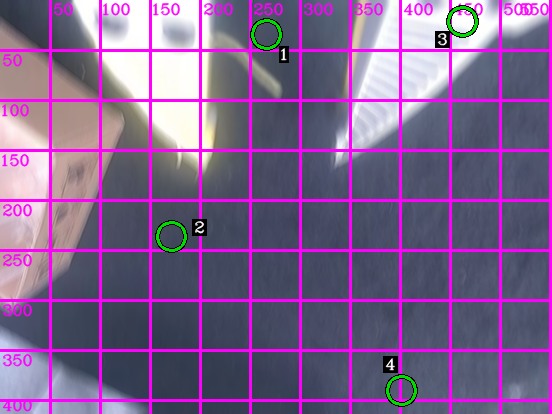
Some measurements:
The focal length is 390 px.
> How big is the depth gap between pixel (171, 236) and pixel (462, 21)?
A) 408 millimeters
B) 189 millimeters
B
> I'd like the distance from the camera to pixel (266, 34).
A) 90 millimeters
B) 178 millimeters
B
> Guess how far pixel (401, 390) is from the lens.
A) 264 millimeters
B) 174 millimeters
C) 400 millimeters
A
